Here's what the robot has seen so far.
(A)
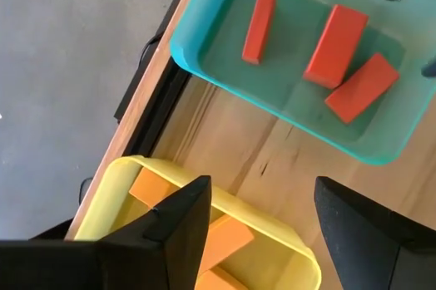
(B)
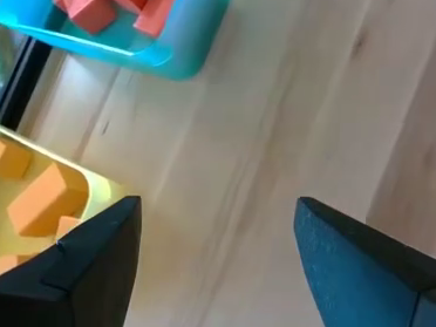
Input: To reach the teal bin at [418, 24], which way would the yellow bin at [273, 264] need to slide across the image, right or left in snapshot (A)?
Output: right
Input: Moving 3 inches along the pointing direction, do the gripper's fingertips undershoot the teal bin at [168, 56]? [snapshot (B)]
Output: Yes
